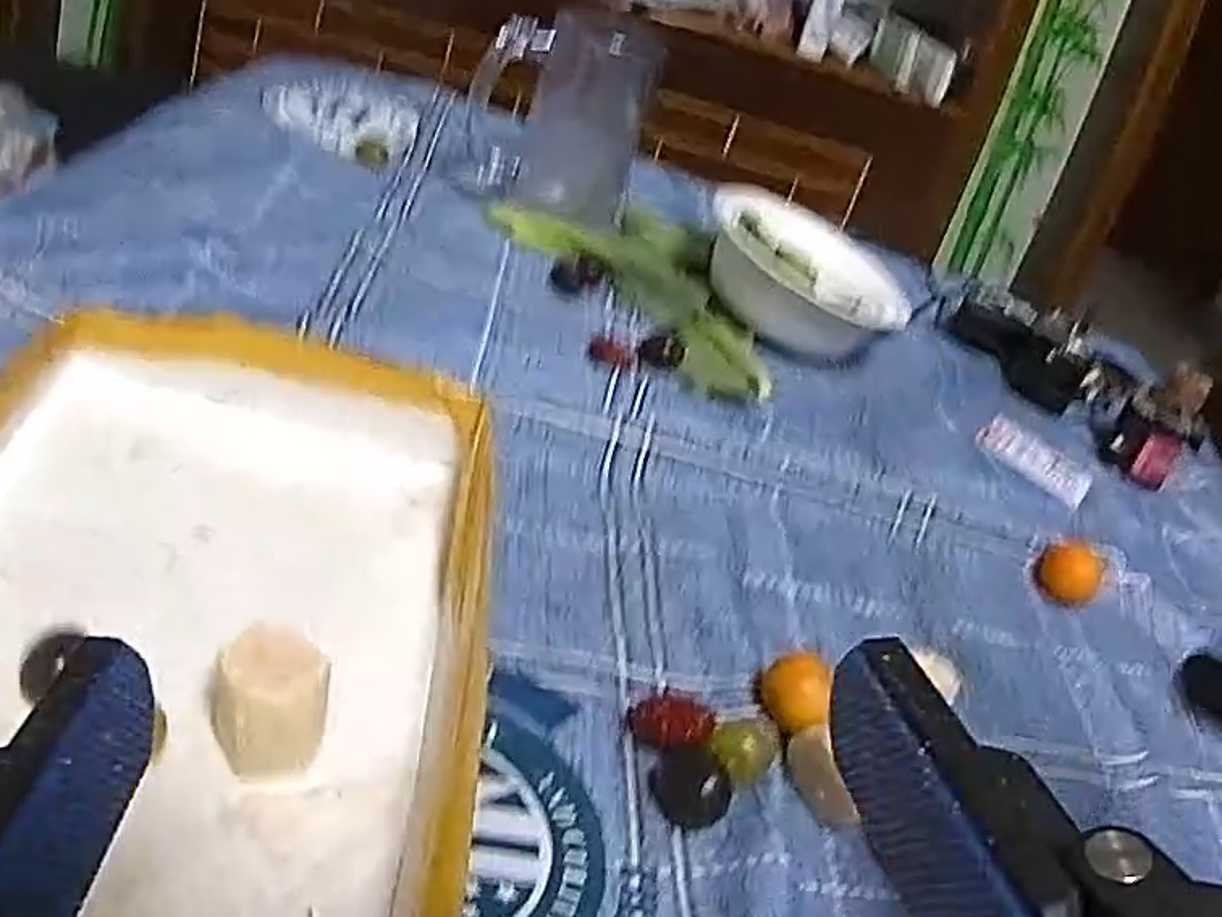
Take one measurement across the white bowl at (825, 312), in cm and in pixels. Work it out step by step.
Physical size ≈ 12.3 cm
Edge pixels: (716, 227), (879, 335)
Apparent size = √((879 − 716)² + (335 − 227)²) = 196 px
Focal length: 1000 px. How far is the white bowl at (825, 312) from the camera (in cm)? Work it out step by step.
Depth = focal length × physical size / apparent size = 1000 × 12.3 / 196 = 62.8 cm
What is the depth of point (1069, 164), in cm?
136.2
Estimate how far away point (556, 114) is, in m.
0.646
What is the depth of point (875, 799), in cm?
9.6
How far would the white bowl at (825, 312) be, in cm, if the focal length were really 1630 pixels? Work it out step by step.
Depth = focal length × physical size / apparent size = 1630 × 12.3 / 196 = 102.3 cm
